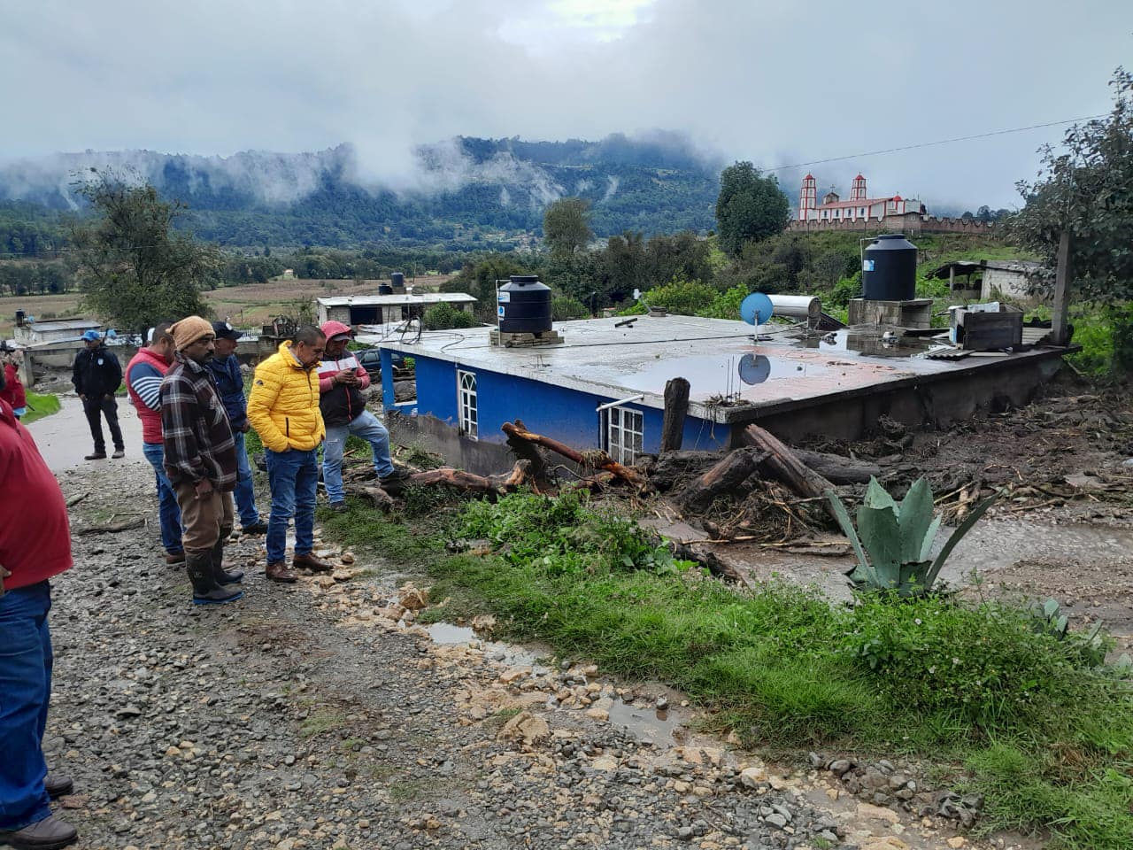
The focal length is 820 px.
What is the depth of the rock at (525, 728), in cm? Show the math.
Edge pixels: (499, 732), (551, 732)
True size ≈ 24.1 cm
Size in the image = 551 − 499 = 52 px
Distance from the camera = focal length × true size / size in the image = 820 × 24.1 / 52 = 380.0 cm
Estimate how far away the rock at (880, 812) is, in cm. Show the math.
Edge pixels: (856, 808), (900, 819)
True size ≈ 17.9 cm
Size in the image = √((900 − 856)² + (819 − 808)²) = 45 px
Distance from the camera = focal length × true size / size in the image = 820 × 17.9 / 45 = 326.2 cm
